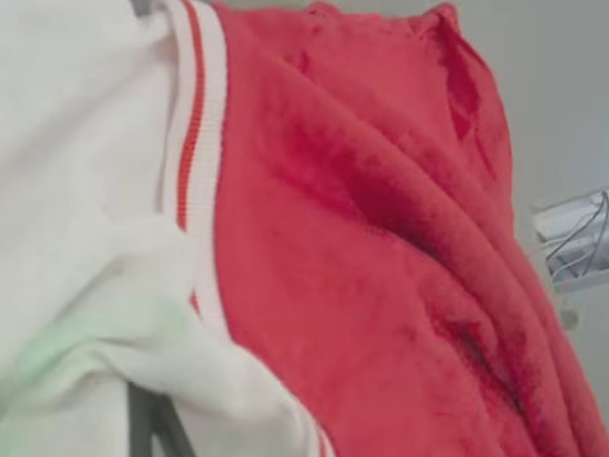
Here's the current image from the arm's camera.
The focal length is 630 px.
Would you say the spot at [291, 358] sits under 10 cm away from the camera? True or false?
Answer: False
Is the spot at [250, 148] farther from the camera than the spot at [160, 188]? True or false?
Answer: True
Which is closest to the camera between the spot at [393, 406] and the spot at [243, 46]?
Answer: The spot at [243, 46]
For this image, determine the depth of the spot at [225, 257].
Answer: About 16 cm
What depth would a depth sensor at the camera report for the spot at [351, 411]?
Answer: About 19 cm
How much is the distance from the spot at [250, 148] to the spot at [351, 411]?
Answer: About 8 cm
